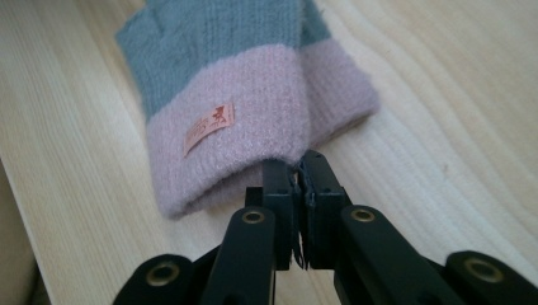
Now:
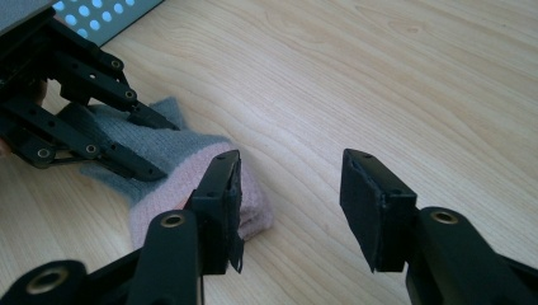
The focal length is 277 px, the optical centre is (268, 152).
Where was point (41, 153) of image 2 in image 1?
moved
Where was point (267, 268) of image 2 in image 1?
[364, 195]
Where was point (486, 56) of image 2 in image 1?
out of view
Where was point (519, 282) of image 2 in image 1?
on the gripper
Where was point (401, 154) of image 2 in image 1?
out of view
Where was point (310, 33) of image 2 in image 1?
out of view
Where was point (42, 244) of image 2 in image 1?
[107, 101]
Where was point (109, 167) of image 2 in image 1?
moved
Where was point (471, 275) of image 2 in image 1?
on the gripper
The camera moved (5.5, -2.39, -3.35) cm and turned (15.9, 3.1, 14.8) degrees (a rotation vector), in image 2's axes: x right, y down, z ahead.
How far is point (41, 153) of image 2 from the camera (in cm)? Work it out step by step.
Same point in image 1: it moved, so can't triangulate
Depth ≈ 15.2 cm
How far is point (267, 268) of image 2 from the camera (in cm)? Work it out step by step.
Same point in image 1: (364, 195)
Lens distortion: small
With the camera's turn undone = (364, 195) rotated by (-15.9, -3.1, -14.8) degrees = (372, 250)
Shift in x = 372 - 267 = 105 px
Pixels from centre = 372 - 268 = 104 px
Depth = (focal length * move right - pixels from centre * move ahead) / shift = (277 * 5.5 - 104 * (-3.35)) / 105 = (1523.5 - (-348.4)) / 105 = 1871.9 / 105 = 17.8 cm
